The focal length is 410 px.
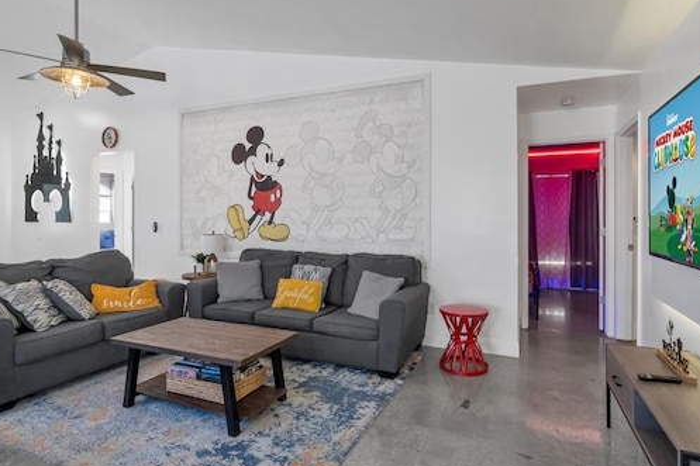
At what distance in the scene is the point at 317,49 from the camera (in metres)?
4.01

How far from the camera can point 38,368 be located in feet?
9.32

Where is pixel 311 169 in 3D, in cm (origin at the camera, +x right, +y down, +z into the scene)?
(-41, -69, 441)

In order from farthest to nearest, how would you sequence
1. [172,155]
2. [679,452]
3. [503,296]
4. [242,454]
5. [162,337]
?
[172,155], [503,296], [162,337], [242,454], [679,452]

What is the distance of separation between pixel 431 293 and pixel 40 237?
618 cm

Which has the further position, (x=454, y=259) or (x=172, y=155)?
(x=172, y=155)

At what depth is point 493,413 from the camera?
2.62 meters

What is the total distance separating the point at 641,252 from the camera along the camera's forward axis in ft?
10.7

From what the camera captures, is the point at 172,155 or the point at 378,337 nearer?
the point at 378,337

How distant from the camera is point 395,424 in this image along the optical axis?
250 centimetres

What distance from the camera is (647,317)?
3.10 m

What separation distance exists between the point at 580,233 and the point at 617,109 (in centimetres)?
313

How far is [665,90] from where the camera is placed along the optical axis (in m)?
2.49

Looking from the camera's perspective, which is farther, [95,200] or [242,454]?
[95,200]

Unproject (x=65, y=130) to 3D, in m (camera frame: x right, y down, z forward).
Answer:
(-4.28, -1.56, 6.23)

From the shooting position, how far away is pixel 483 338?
3.77m

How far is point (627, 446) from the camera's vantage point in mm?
2205

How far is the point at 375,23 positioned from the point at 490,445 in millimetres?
2890

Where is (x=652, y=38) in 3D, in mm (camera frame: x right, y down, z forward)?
(1940, -1247, 2515)

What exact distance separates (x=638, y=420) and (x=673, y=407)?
0.98 ft

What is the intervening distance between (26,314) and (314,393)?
2.09 m

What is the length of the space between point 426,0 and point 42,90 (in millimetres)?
5932

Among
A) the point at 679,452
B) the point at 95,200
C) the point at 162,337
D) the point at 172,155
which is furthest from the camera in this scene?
the point at 95,200
